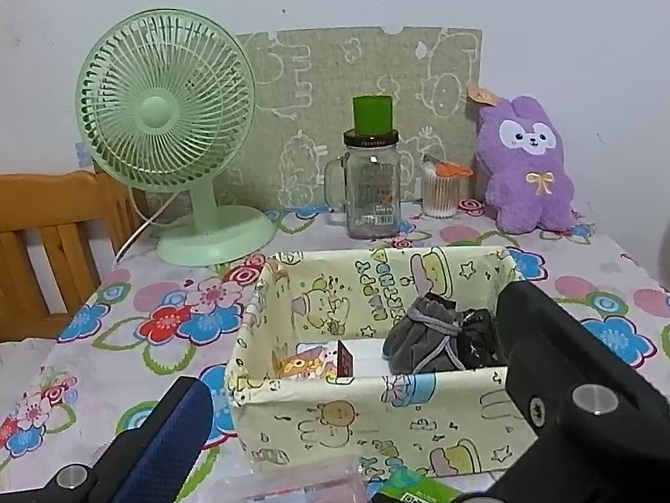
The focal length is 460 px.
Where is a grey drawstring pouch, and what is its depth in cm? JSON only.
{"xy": [420, 345], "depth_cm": 31.4}
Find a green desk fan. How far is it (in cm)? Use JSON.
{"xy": [165, 85], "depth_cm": 41.4}
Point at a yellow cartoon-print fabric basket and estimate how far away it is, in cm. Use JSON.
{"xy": [449, 422], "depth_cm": 24.9}
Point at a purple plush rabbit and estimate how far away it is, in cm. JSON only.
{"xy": [518, 145], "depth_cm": 62.5}
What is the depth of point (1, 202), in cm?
60.9
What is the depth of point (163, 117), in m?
0.425
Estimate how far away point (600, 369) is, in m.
0.070
